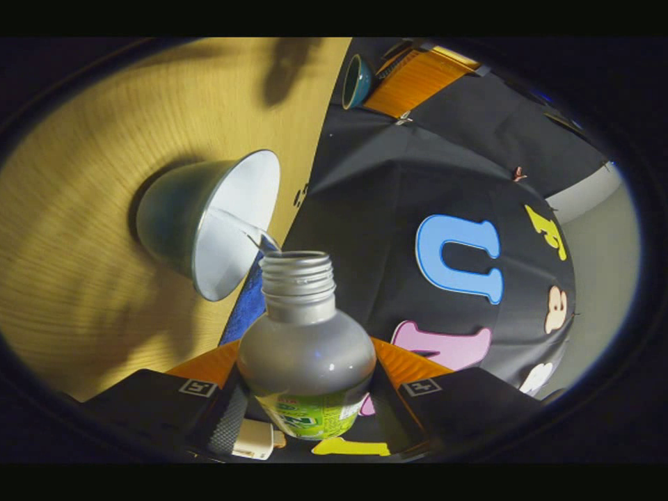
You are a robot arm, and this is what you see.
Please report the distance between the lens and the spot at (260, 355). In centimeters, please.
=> About 8.3 centimeters.
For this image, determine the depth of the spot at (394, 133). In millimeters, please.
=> Depth: 695 millimeters.
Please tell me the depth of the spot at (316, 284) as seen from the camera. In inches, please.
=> Looks like 3.5 inches.
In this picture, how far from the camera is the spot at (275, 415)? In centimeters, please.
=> About 8.9 centimeters from the camera.
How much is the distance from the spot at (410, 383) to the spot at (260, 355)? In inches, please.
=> They're about 2.6 inches apart.
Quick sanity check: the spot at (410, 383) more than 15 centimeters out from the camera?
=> No
